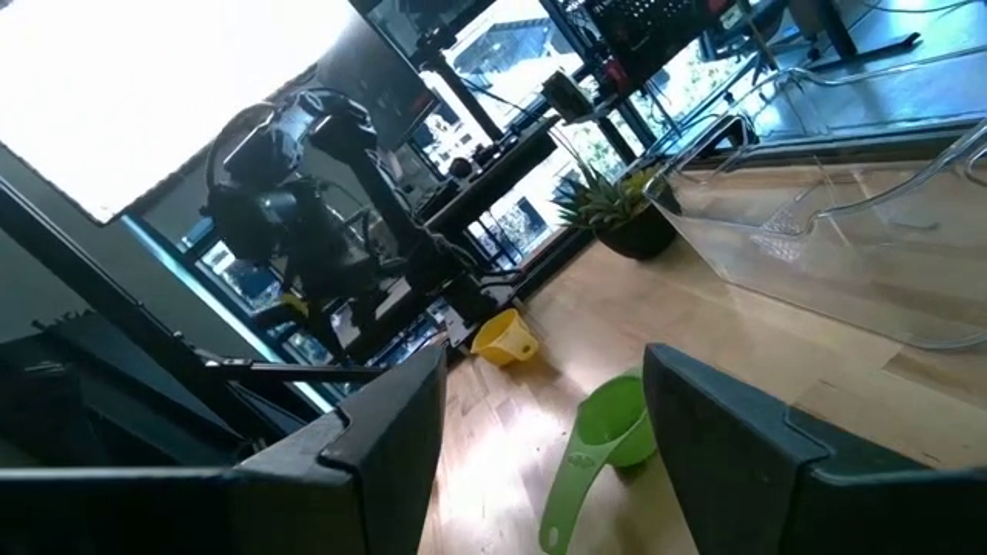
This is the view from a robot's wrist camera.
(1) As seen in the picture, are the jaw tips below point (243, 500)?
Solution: no
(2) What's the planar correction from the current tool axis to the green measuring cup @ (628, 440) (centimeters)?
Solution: 7.1 centimeters right, 15.8 centimeters down
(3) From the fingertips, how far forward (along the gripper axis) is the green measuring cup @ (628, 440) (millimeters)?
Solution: 174 millimeters
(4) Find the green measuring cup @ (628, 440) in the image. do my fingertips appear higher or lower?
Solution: higher
